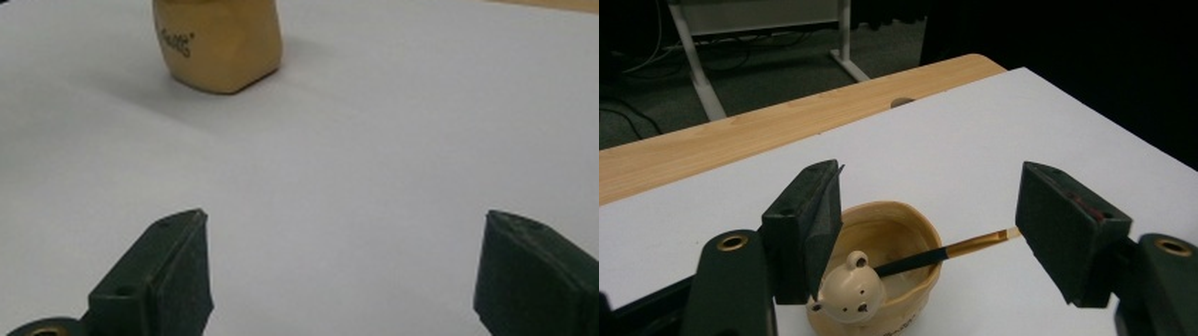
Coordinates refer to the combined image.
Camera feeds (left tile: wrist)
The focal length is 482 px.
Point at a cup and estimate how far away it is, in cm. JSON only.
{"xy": [217, 27], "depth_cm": 27.8}
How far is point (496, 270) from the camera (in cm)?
9.6
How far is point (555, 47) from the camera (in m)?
0.310
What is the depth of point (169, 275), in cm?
8.0
